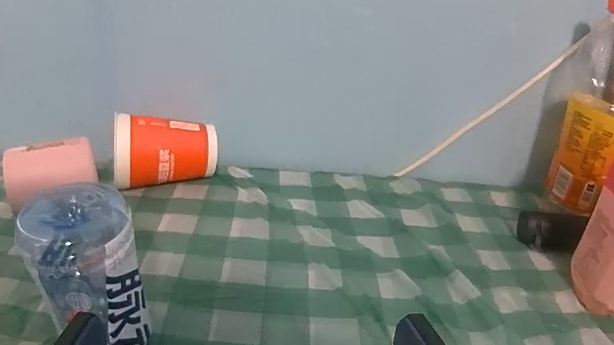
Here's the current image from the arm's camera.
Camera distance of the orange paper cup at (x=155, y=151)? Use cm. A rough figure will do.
approximately 41 cm
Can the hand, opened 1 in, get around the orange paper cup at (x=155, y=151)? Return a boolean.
false
